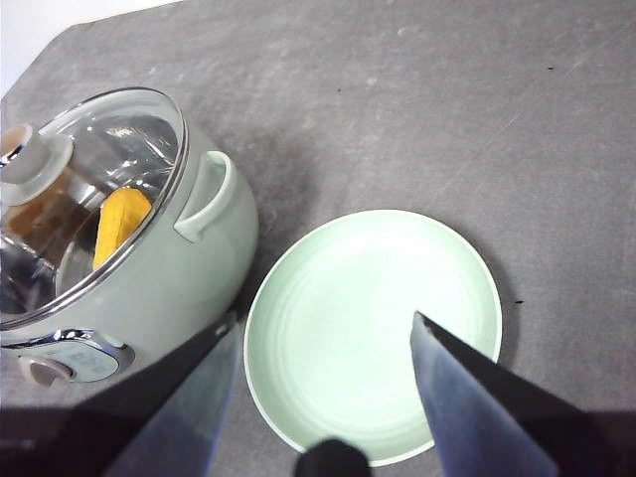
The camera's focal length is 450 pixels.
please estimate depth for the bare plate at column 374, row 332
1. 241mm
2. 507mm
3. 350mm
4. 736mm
3
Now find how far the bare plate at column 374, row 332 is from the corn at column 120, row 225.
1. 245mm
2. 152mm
1
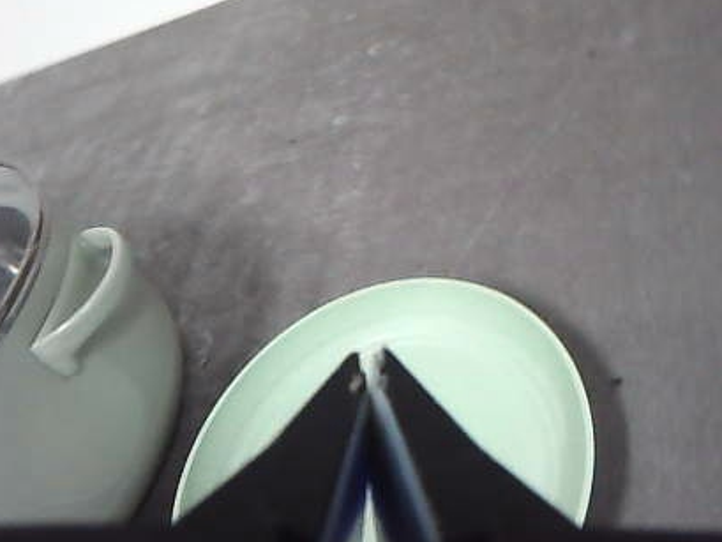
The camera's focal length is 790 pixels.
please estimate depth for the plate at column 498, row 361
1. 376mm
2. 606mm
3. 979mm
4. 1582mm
1
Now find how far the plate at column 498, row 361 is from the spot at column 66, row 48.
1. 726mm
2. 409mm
1
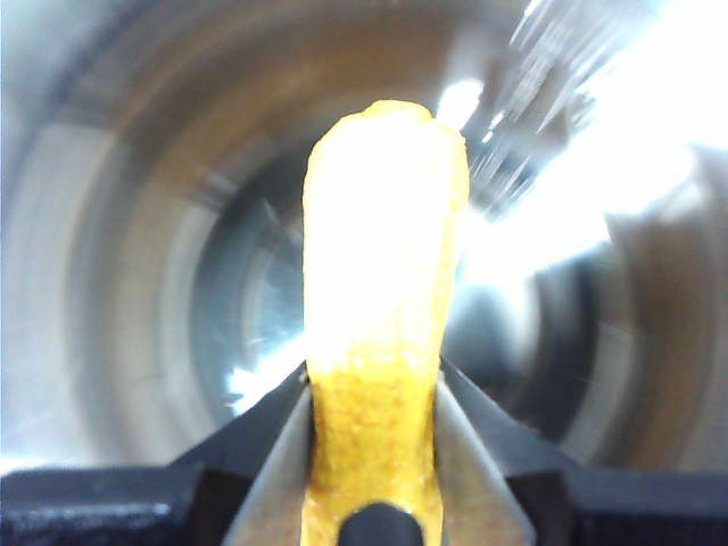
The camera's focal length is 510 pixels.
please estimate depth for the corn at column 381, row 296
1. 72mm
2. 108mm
2
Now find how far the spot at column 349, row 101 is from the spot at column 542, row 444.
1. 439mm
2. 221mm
2
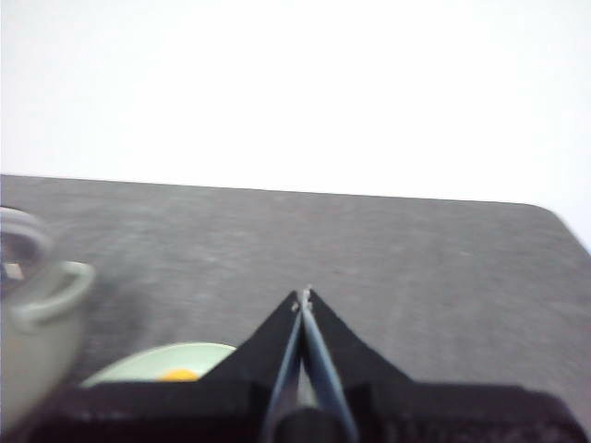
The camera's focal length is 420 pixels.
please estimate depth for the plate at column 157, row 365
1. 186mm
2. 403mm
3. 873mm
2
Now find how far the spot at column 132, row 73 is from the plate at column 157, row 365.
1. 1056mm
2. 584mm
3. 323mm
2
